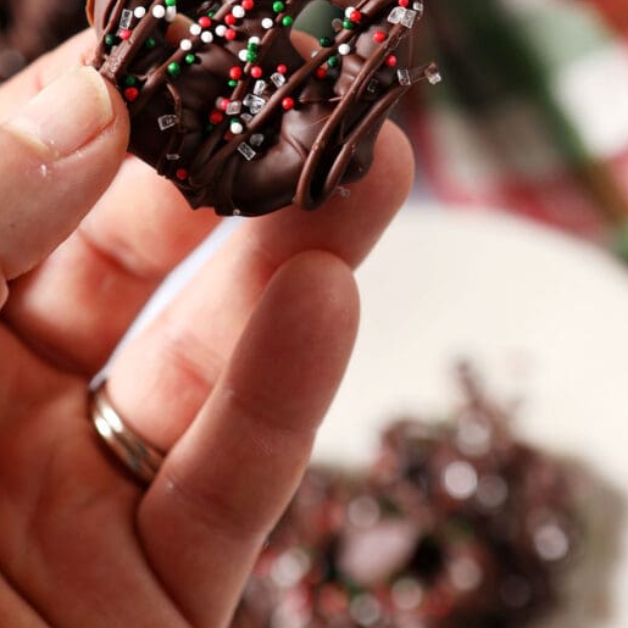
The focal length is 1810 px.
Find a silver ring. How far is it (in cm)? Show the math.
Pixel: (122, 438)
Edges: (89, 392), (153, 478)
Size in pixels = sqrt((153 - 89)**2 + (478 - 392)**2) = 107 px
Physical size ~ 1.7 cm
Distance = focal length * physical size / size in pixels = 1810 * 1.7 / 107 = 28.8 cm
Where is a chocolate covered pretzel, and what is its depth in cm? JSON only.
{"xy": [245, 53], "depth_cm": 24.0}
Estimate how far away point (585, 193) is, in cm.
34.8
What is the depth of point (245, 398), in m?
0.270
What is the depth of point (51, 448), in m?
0.283
